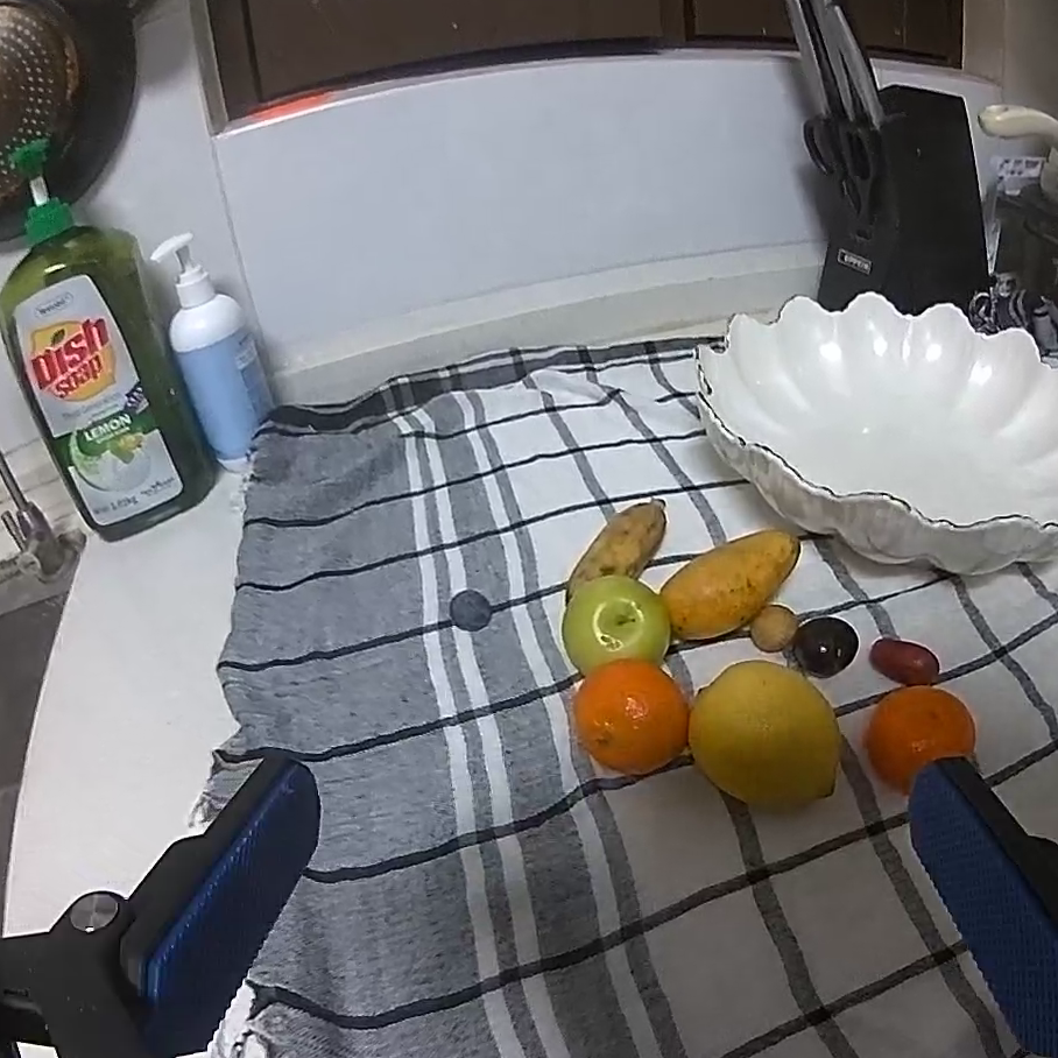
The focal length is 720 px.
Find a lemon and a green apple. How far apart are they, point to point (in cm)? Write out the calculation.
Lemon: pixel (761, 731), depth ≈ 25.4 cm
Green apple: pixel (612, 620), depth ≈ 31.0 cm
Gap across the image ≈ 6.6 cm
Depth gap = 31.0 − 25.4 = 5.6 cm
Straight-line distance = √(gap across the image² + depth gap²) = √(6.6² + 5.6²) = 8.7 cm
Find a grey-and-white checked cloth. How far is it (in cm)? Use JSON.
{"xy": [548, 1009], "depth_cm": 21.9}
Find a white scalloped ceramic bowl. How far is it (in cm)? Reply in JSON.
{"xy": [936, 442], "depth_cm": 46.7}
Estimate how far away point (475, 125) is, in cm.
47.8
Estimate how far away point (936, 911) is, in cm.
23.3
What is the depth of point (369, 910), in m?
0.250
